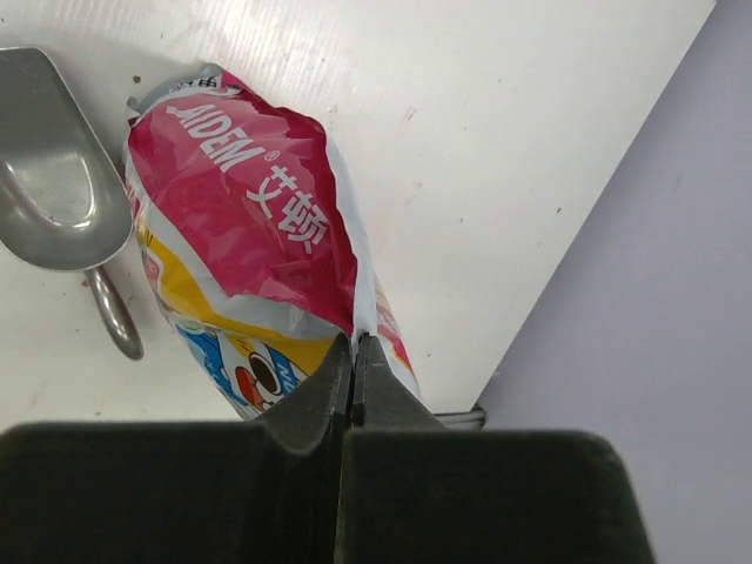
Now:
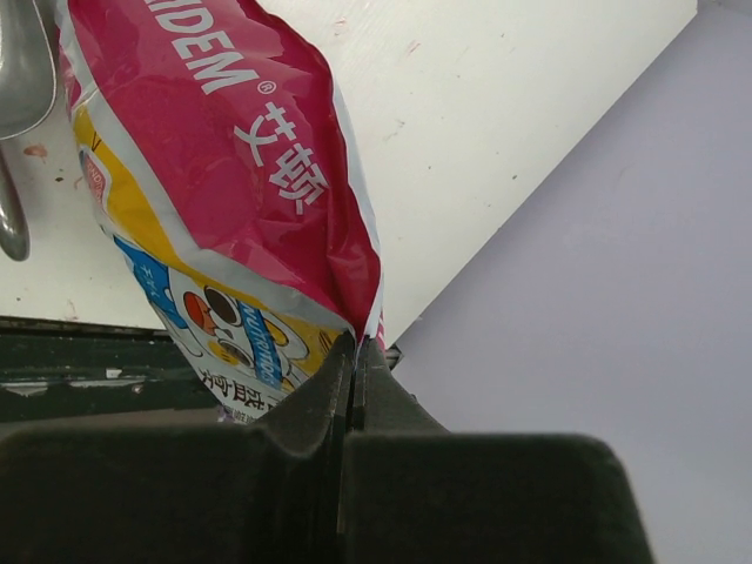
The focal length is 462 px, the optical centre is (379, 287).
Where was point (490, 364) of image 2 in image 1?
[583, 412]
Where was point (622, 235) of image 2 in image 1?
[697, 245]
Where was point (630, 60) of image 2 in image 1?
[653, 67]
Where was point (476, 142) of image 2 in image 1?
[504, 185]
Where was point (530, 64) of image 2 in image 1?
[539, 98]
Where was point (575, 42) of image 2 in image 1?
[582, 67]
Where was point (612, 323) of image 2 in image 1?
[713, 344]
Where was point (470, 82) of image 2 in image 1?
[480, 131]
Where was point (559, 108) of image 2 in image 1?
[588, 132]
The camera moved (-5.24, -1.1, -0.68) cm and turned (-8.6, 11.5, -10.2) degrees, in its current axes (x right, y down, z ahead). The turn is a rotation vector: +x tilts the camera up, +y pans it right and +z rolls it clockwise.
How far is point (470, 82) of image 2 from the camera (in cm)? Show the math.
Same point in image 1: (480, 131)
Lens distortion: small
Without the rotation = (480, 131) rotated by (8.6, -11.5, 10.2) degrees = (422, 69)
Shift in x = 422 - 470 = -48 px
Pixels from centre = 422 - 379 = 43 px
Depth = (focal length · move right - pixels from centre · move ahead) / shift = (462 · (-5.24) - 43 · (-0.68)) / (-48) = (-2420.88 - (-29.24)) / (-48) = -2391.64 / (-48) = 49.8 cm
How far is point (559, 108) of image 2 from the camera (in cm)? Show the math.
Same point in image 1: (588, 132)
Lens distortion: small
Without the rotation = (588, 132) rotated by (8.6, -11.5, 10.2) degrees = (522, 97)
Shift in x = 522 - 559 = -37 px
Pixels from centre = 522 - 379 = 143 px
Depth = (focal length · move right - pixels from centre · move ahead) / shift = (462 · (-5.24) - 143 · (-0.68)) / (-37) = (-2420.88 - (-97.24)) / (-37) = -2323.64 / (-37) = 62.8 cm
